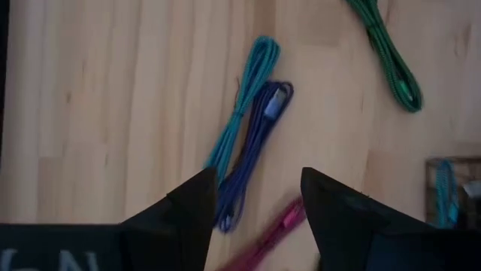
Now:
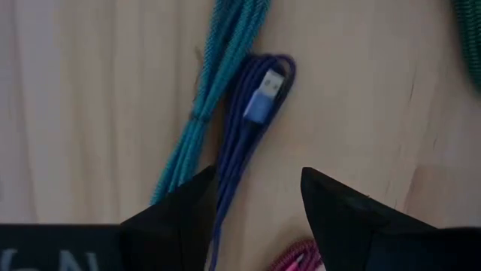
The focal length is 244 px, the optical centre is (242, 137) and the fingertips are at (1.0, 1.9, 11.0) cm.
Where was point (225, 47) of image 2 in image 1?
[254, 77]
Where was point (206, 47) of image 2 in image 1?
[243, 77]
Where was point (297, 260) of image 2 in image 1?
[295, 209]
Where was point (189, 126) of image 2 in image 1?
[232, 118]
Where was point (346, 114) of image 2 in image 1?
[324, 117]
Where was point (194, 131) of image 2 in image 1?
[235, 121]
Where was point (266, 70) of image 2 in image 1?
[276, 89]
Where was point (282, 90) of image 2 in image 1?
[286, 101]
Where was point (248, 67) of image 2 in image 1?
[265, 89]
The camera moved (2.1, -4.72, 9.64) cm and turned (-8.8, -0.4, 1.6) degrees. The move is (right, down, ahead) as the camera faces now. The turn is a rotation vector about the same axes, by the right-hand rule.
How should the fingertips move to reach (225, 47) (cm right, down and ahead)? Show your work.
Same point in image 1: (254, 77)
Lens distortion: small
Corrected for the turn = (254, 77) rotated by (8.8, 0.4, -1.6) degrees = (254, 35)
Disparity in x = 254 - 225 = 29 px
Pixels from centre = 254 - 242 = 12 px
Depth = (focal length * move right - pixels from centre * move ahead) / disparity = (244 * 2.1 - 12 * 9.64) / 29 = (512.4 - 115.68) / 29 = 396.72 / 29 = 13.7 cm
Right of the camera = (x - centre x) * depth / focal length = (225 - 242) * 13.7 / 244 = -1.0 cm
Down from the camera = (y - centre y) * depth / focal length = (47 - 137) * 13.7 / 244 = -5.1 cm
Offset = (right, down, depth) - fingertips = (-1.0, -5.1, 13.7) - (1.0, 1.9, 11.0) = (-2.0, -7.0, 2.7) cm
If I closed now, would that point be between the fingertips? no
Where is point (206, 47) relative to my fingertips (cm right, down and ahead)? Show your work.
Same point in image 1: (243, 77)
Lens distortion: small
Corrected for the turn = (243, 77) rotated by (8.8, 0.4, -1.6) degrees = (242, 35)
Disparity in x = 242 - 206 = 36 px
Pixels from centre = 242 - 242 = 0 px
Depth = (focal length * move right - pixels from centre * move ahead) / disparity = (244 * 2.1 - 0 * 9.64) / 36 = (512.4 - 0) / 36 = 512.4 / 36 = 14.2 cm
Right of the camera = (x - centre x) * depth / focal length = (206 - 242) * 14.2 / 244 = -2.1 cm
Down from the camera = (y - centre y) * depth / focal length = (47 - 137) * 14.2 / 244 = -5.2 cm
Offset = (right, down, depth) - fingertips = (-2.1, -5.2, 14.2) - (1.0, 1.9, 11.0) = (-3.1, -7.1, 3.2) cm
If I closed now, would that point be between the fingertips? no
